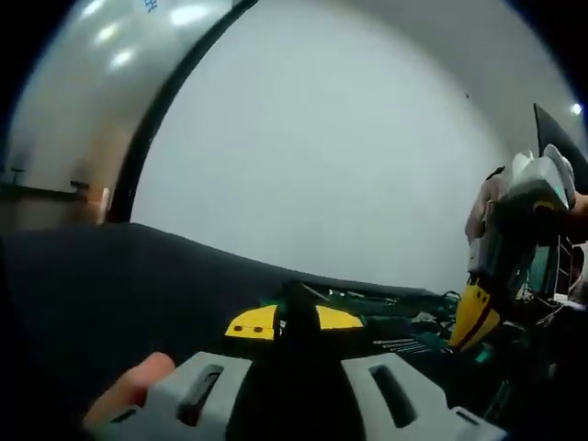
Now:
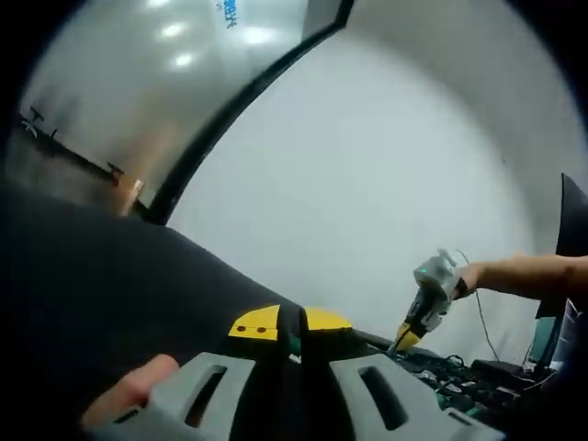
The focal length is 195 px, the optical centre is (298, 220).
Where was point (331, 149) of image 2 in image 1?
[276, 101]
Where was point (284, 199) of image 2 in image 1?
[236, 161]
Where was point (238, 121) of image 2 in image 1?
[178, 98]
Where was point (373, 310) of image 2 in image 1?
[355, 257]
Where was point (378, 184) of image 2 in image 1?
[332, 126]
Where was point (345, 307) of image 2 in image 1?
[325, 258]
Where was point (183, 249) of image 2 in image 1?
[146, 238]
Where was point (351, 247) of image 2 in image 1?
[316, 195]
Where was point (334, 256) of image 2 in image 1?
[300, 207]
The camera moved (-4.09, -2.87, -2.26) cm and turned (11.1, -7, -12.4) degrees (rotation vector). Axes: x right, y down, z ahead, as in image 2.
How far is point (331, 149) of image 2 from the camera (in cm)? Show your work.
In image 1: (276, 101)
Lens distortion: too large to triangulate
Depth by eye ~ 63.7 cm
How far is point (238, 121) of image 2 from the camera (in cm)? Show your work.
In image 1: (178, 98)
Lens distortion: too large to triangulate
Depth by eye ~ 60.7 cm
